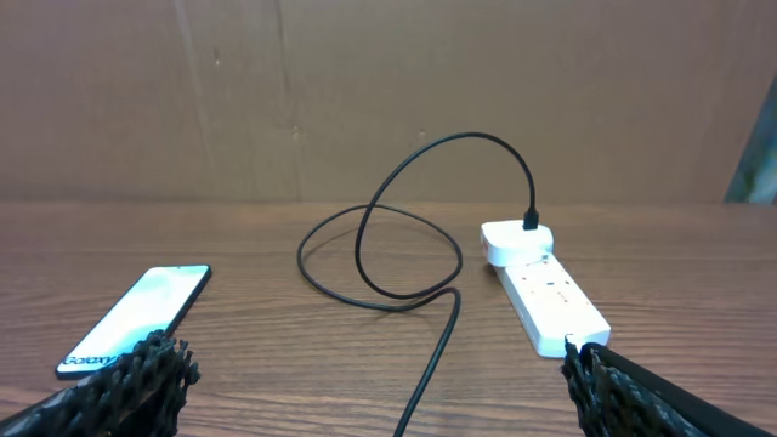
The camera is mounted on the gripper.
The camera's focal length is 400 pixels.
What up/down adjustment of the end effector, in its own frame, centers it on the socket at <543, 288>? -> It's 0.148 m down.
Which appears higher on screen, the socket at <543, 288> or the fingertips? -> In the image, the socket at <543, 288> appears higher than the fingertips.
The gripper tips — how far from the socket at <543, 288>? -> Looks like 0.323 m.
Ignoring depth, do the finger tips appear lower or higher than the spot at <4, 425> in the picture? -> In the picture, the finger tips appear higher than the spot at <4, 425>.
